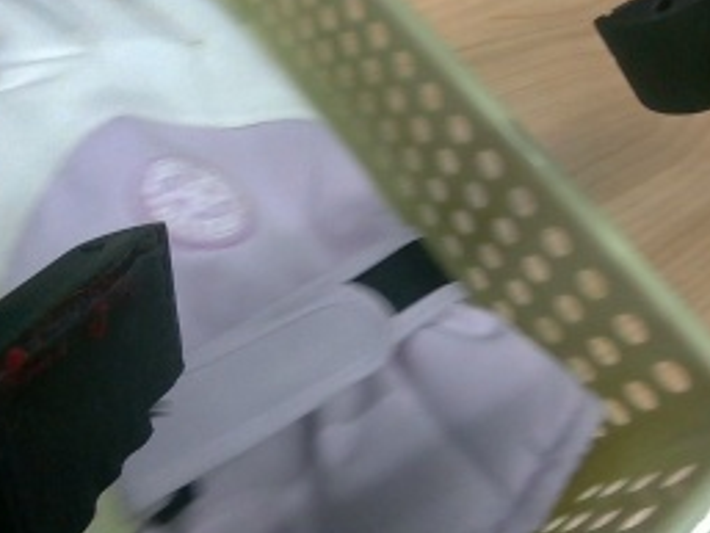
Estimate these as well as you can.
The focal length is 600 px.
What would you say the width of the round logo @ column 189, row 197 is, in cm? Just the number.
2.6
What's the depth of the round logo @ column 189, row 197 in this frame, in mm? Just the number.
151
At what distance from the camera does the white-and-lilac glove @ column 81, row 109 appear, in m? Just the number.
0.157
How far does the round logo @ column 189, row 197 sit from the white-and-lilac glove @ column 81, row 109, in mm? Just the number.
40
